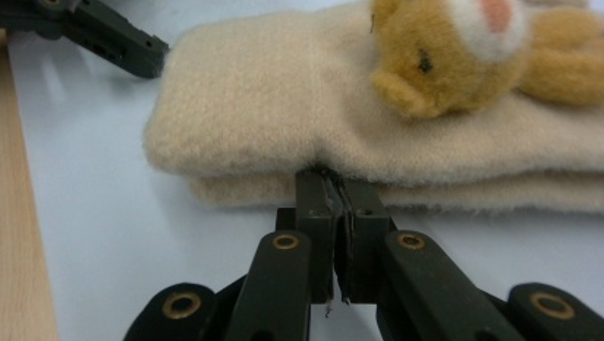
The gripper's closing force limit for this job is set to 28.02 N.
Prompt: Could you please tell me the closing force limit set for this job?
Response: 28.02 N

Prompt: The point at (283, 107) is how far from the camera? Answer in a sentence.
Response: It's 3.4 inches away.

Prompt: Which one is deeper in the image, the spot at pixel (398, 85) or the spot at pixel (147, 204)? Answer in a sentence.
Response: The spot at pixel (147, 204) is further away.

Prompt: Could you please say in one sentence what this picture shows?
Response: A black gripper is at the edge of a folded beige fuzzy cloth, with a golden-brown plush toy lying on top of it.

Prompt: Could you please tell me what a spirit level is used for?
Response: A spirit level is used to check whether a surface is perfectly horizontal or vertical.

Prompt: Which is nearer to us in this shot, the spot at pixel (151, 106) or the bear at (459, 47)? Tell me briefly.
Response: The bear at (459, 47), I think.

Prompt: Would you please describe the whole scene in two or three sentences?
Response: A folded, fuzzy beige fabric item lies on a white surface, with a golden-brown plush toy resting on it at the upper right. The black jaws of a gripper reach in from the bottom and meet the edge of the fabric. Another black mechanical part is visible at the upper left, and a strip of light wood-coloured surface runs along the left edge.

